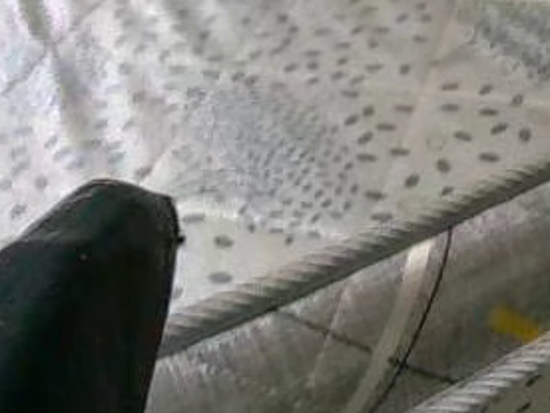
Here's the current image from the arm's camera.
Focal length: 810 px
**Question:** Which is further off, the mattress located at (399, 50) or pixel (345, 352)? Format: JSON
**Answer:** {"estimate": "mattress located at (399, 50)"}

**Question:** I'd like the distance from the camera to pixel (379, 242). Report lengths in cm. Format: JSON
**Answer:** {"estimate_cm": 29.8}

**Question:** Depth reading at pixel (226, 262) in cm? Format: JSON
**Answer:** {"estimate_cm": 29.8}

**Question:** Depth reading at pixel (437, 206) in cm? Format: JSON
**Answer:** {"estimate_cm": 30.8}

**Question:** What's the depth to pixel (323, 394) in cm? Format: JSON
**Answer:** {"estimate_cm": 28.8}

